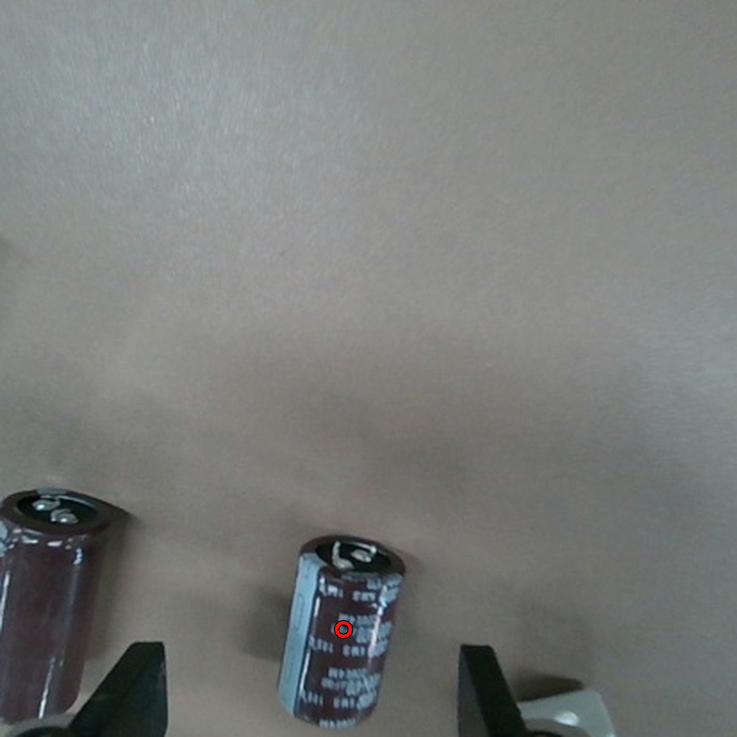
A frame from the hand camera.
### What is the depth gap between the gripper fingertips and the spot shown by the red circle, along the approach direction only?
That'd be 2 centimeters.

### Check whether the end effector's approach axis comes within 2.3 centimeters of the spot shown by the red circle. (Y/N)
Y.

